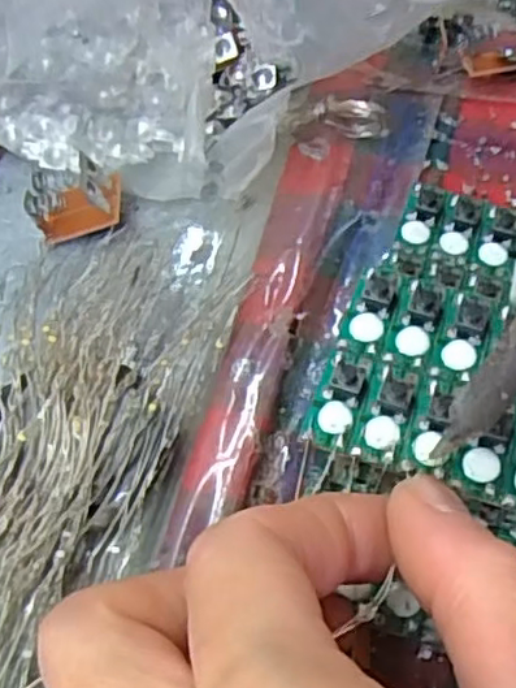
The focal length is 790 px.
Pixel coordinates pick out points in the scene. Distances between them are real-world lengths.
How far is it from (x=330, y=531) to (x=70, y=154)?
5.93 inches

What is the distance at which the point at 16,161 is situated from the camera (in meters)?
0.23

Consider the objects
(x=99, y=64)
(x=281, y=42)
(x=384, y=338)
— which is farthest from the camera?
(x=99, y=64)

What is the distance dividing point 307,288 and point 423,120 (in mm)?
73

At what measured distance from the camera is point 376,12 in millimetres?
215

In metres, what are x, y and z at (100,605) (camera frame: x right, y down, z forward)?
(-0.023, 0.039, 0.113)

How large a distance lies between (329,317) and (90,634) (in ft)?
0.36

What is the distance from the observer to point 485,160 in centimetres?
23.1

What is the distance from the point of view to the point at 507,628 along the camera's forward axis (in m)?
0.10

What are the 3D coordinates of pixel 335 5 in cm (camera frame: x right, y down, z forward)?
(2.0, -8.7, 21.3)

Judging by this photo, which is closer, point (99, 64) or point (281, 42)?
point (281, 42)

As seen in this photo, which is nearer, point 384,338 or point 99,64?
point 384,338

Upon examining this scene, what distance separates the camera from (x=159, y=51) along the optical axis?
0.24 m

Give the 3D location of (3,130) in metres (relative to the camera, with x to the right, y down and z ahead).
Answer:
(-0.074, -0.061, 0.235)

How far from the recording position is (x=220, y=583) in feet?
0.33

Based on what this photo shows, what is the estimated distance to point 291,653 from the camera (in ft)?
0.28

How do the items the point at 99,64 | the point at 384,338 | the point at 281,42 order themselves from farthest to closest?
1. the point at 99,64
2. the point at 281,42
3. the point at 384,338

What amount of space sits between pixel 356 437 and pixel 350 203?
0.09 metres

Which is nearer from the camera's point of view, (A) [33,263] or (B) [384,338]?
(B) [384,338]

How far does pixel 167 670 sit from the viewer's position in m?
0.10

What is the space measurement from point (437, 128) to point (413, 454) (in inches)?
4.96

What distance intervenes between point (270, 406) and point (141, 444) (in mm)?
31

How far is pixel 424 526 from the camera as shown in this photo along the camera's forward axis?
119mm
